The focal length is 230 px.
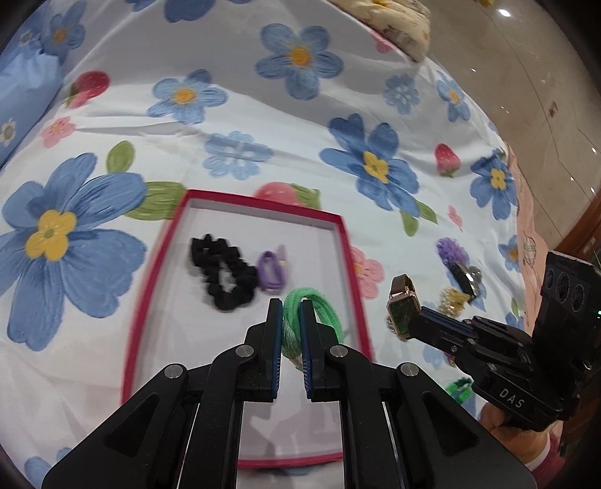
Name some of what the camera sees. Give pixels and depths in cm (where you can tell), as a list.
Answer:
- wristwatch (404, 314): 15.2 cm
- black scrunchie (223, 276): 23.0 cm
- red-rimmed tray (347, 259): 27.5 cm
- small purple hair clip (272, 269): 24.8 cm
- green hair tie (292, 318)
- flowered bedspread (233, 124): 36.0 cm

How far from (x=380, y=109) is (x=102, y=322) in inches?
24.53

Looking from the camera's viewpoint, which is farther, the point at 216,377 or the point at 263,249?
the point at 263,249

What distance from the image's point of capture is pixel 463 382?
0.690ft

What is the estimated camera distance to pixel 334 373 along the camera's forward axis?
0.067 m

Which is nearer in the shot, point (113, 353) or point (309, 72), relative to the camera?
point (113, 353)

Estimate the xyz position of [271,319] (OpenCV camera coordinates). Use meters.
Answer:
(-0.008, 0.031, 0.098)

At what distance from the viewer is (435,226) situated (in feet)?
1.485

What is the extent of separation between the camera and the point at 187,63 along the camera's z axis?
0.978ft

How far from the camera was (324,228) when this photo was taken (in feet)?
1.071

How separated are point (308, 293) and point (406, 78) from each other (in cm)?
57.9

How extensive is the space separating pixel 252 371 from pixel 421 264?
0.375 metres

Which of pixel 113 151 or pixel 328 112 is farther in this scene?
pixel 328 112

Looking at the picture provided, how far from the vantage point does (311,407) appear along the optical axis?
0.172 m

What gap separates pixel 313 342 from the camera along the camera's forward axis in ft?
0.263

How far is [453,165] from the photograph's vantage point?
53.6 cm

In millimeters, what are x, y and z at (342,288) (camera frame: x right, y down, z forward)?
(63, 49, 270)

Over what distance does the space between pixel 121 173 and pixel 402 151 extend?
613 millimetres
